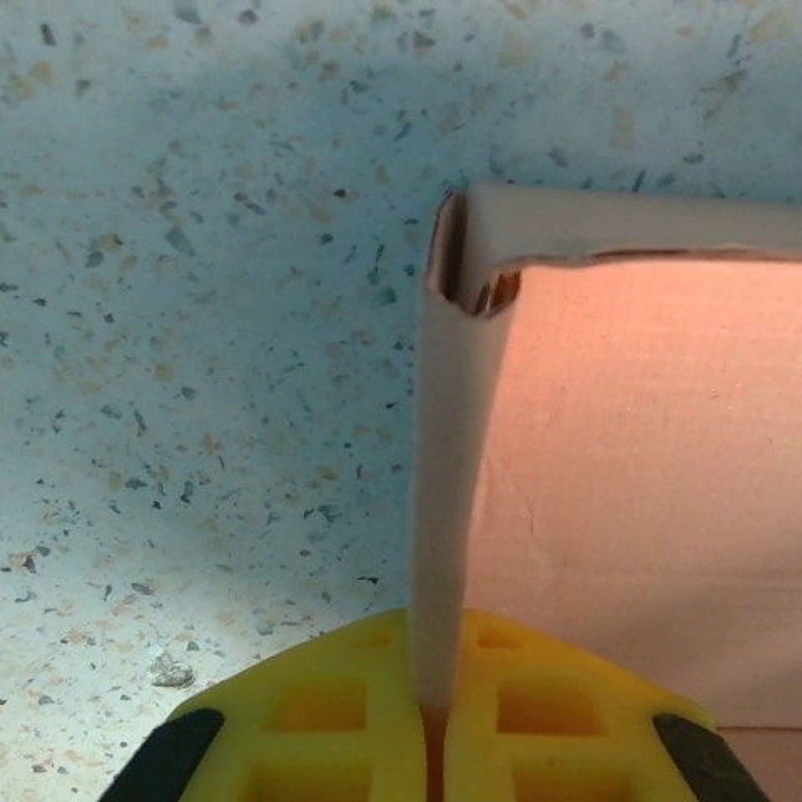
The end effector points straight at the paper box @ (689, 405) after shifting 0.037 m right and 0.029 m up.
Along where the gripper points, the separation between its tips and the paper box is 0.018 m.
